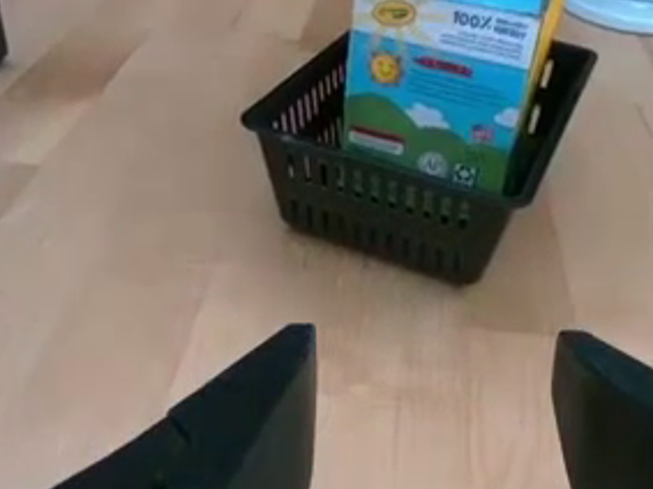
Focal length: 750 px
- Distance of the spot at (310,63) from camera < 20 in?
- yep
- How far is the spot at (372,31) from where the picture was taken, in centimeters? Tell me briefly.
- The spot at (372,31) appears at a camera distance of 29.2 cm.
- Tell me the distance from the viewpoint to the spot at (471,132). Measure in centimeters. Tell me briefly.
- From the viewpoint of this photo, the spot at (471,132) is 30.2 cm away.
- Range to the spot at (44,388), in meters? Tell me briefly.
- The camera is separated from the spot at (44,388) by 0.247 m.
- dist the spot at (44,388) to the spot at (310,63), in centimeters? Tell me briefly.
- The 3D distance between the spot at (44,388) and the spot at (310,63) comes to 16.2 cm.
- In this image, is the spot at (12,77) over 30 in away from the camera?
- nope
